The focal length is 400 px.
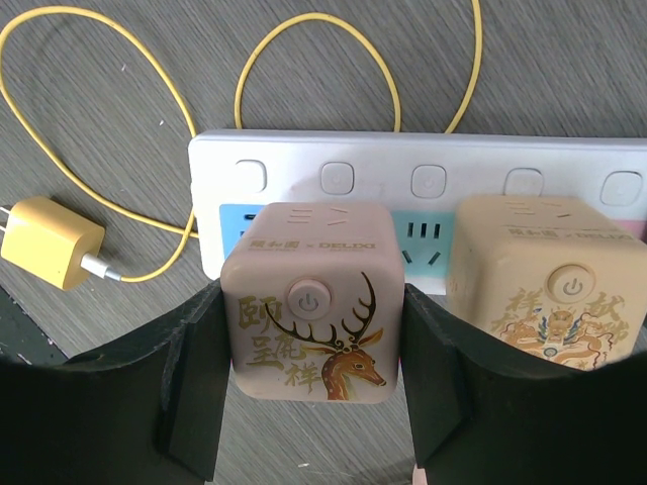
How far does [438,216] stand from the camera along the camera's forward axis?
0.185 meters

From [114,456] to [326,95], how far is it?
18.5 centimetres

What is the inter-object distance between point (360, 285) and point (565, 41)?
0.540 ft

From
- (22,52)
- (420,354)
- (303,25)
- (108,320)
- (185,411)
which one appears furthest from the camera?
(108,320)

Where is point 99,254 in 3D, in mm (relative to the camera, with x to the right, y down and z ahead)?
(-146, 8, 254)

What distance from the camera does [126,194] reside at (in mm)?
239

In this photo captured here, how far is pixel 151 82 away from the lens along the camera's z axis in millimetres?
217

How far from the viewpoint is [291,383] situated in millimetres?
131

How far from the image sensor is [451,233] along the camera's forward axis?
184 mm

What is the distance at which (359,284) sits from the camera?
0.118m

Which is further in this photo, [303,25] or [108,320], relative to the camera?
[108,320]

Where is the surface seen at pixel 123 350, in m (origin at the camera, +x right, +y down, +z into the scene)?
(-0.041, 0.022, 0.079)

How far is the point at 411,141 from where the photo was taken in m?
0.177

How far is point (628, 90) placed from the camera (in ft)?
0.619

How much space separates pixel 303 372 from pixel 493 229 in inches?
3.22

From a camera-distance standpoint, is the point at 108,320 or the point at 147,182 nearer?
the point at 147,182

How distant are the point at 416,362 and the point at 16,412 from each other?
97 mm

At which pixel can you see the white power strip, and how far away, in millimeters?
(425, 182), 181 millimeters

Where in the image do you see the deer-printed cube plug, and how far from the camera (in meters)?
(308, 303), 0.120 meters
